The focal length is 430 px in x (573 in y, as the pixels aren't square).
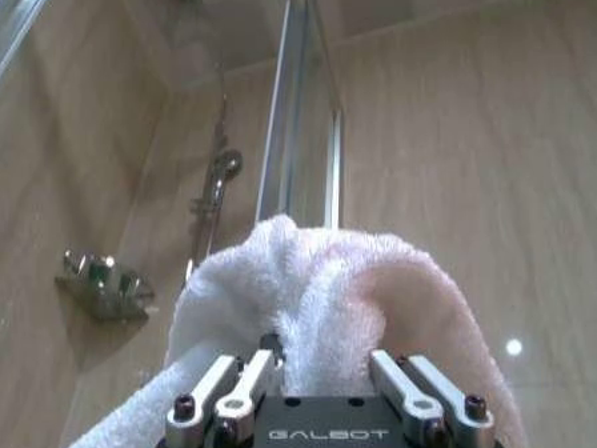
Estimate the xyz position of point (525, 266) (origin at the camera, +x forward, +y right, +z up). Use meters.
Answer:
(1.175, 0.610, -0.084)

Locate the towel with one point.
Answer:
(315, 300)

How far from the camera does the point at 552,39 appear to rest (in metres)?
1.513

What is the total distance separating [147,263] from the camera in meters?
1.561

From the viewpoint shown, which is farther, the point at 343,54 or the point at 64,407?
the point at 343,54

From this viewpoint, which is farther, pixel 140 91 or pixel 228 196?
pixel 140 91

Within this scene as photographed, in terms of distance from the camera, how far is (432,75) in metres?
1.603

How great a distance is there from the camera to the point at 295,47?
49.46 inches

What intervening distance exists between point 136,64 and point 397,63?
42.73 inches

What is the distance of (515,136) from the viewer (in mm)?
1374

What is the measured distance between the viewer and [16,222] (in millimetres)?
1238

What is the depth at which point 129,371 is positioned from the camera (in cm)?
136.4

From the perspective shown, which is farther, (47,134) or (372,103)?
(372,103)

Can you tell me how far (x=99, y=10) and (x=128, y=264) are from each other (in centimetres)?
74.7

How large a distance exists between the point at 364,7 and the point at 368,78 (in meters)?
0.213

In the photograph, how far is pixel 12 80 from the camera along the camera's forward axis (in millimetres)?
1234

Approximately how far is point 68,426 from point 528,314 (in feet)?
4.404

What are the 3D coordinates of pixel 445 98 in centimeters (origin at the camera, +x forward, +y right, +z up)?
(153.2, 52.1, 33.6)
